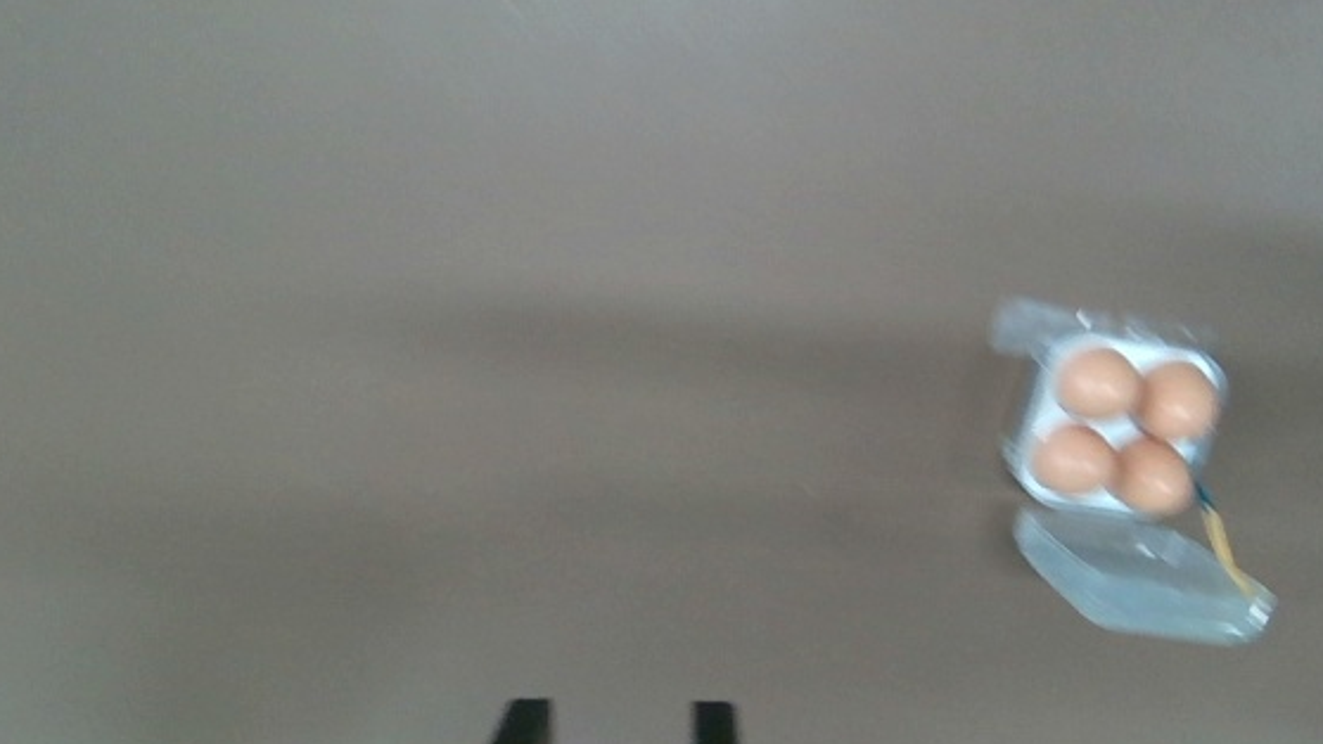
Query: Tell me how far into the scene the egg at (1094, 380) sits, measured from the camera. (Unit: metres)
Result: Approx. 0.494m.
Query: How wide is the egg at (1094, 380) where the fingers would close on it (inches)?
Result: Approx. 1.7in.
